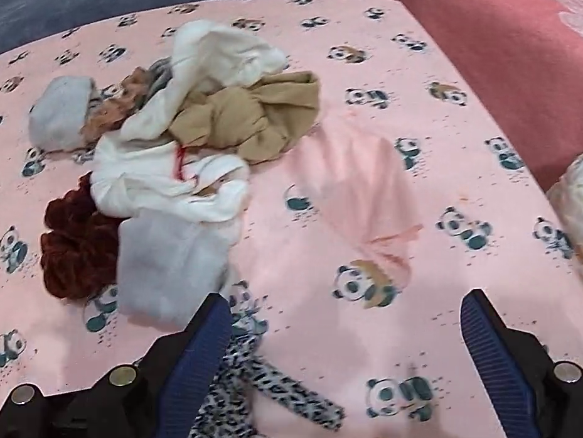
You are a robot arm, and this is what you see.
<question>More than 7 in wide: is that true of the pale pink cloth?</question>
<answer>no</answer>
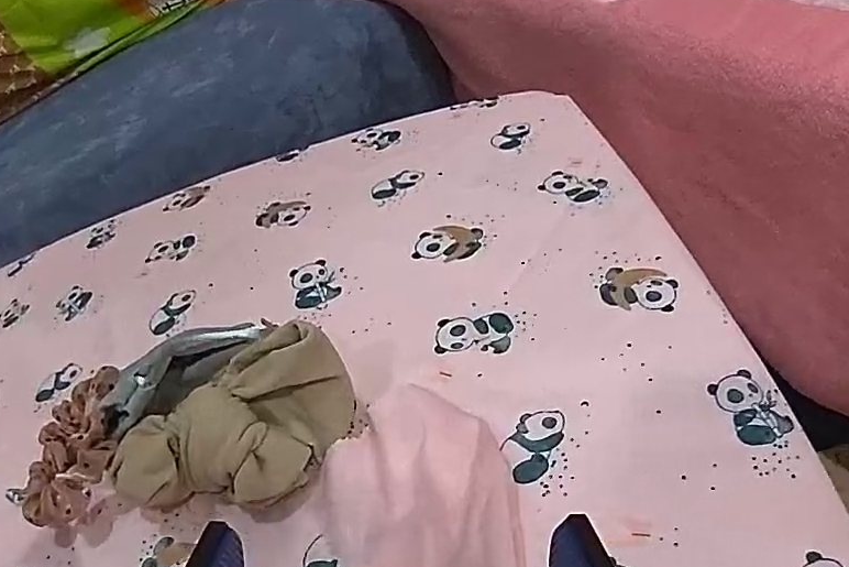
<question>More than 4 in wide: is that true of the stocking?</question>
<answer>no</answer>
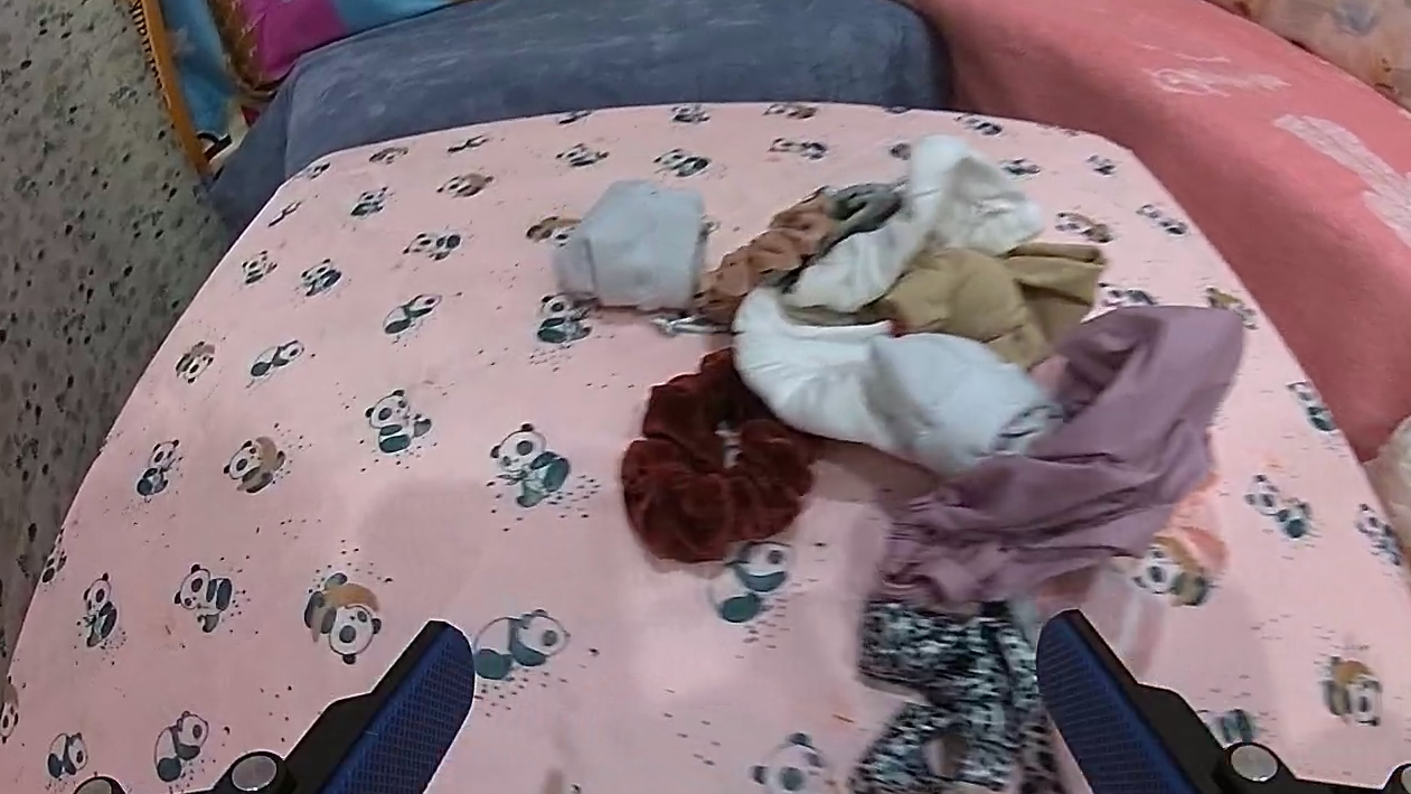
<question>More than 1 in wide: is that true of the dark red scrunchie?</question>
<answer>yes</answer>
